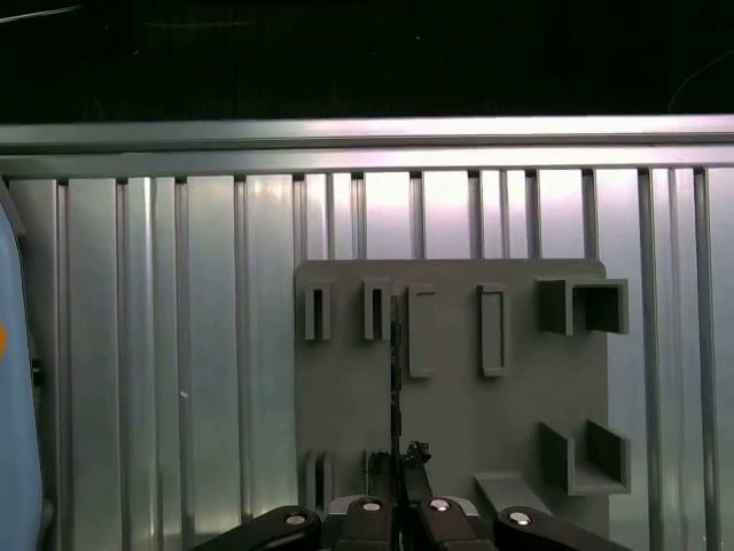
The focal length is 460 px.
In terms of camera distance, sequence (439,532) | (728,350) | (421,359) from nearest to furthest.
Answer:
(439,532) < (421,359) < (728,350)

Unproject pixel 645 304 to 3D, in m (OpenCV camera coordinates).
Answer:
(0.193, 0.016, 0.311)

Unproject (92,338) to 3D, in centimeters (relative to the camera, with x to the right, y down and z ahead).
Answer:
(-18.2, 3.7, 30.0)

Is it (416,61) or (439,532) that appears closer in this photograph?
(439,532)

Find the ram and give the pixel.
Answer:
(396, 367)

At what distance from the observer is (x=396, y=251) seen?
12.04 inches

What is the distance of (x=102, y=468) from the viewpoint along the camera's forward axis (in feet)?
0.98

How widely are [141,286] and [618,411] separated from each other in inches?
13.13

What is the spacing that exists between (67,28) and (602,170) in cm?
130.4

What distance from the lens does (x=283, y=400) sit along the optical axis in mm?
301

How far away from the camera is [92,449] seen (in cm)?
29.9

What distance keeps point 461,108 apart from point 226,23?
2.020 feet

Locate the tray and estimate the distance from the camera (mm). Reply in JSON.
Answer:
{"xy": [459, 426], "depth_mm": 299}

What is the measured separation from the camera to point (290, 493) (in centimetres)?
30.2

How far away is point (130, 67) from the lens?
1.10 meters

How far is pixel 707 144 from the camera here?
0.31 m

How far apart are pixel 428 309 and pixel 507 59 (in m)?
1.06

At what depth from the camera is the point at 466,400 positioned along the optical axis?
299mm

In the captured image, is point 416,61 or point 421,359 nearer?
point 421,359
